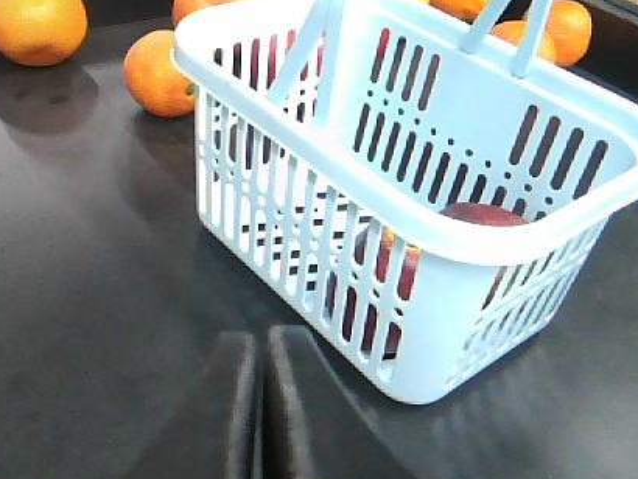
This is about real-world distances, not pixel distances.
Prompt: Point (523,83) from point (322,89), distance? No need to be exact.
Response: Somewhere around 7 inches.

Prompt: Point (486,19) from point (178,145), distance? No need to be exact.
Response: Somewhere around 11 inches.

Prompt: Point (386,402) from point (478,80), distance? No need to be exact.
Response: Somewhere around 9 inches.

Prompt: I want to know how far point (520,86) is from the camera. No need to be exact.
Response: I'd estimate 20 inches.

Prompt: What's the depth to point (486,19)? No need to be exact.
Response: It's roughly 20 inches from the lens.

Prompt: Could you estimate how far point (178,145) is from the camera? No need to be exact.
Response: It's 25 inches away.

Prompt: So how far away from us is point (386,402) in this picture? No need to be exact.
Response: It's roughly 19 inches from the lens.

